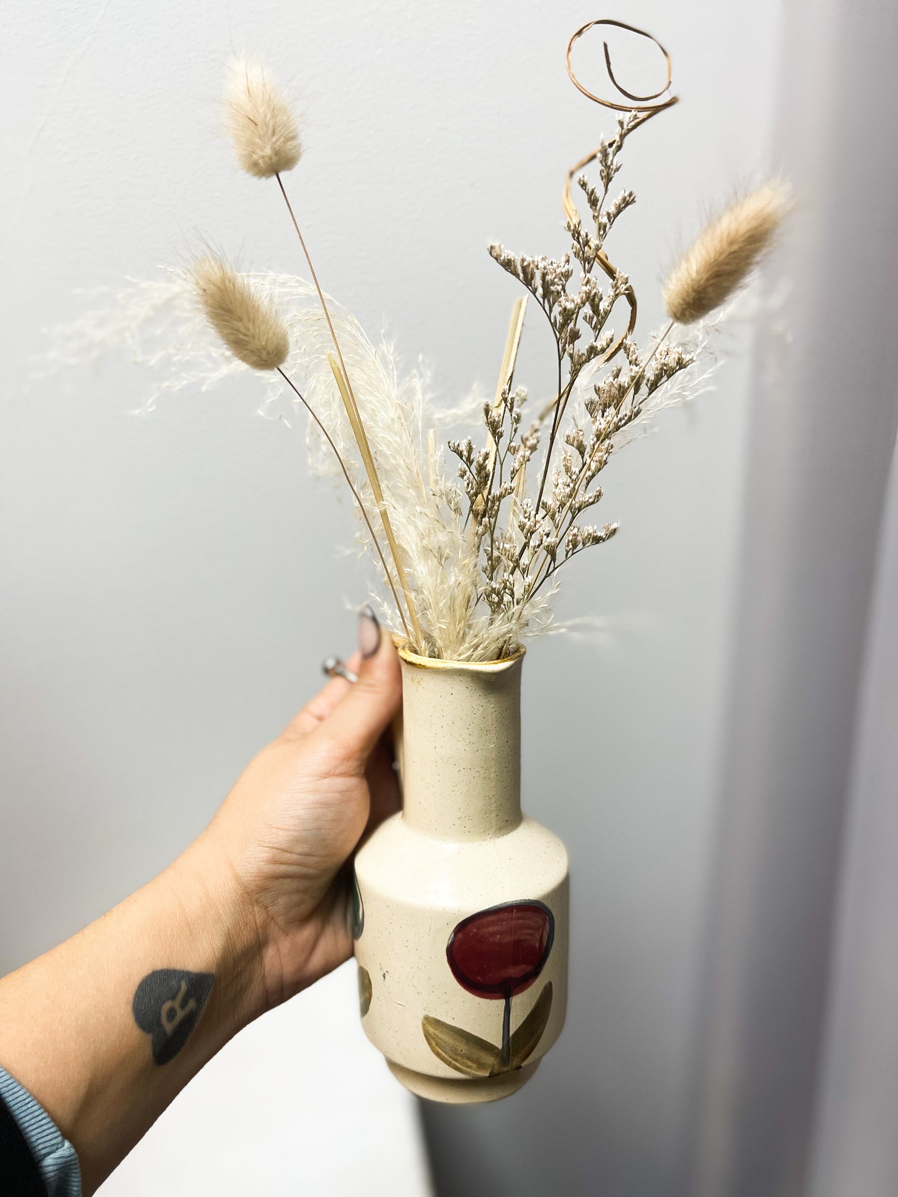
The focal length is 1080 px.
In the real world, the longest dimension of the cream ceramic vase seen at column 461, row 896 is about 149 millimetres.
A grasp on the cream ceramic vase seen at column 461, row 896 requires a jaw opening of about 72 millimetres.
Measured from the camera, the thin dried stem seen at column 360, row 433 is 365 millimetres away.
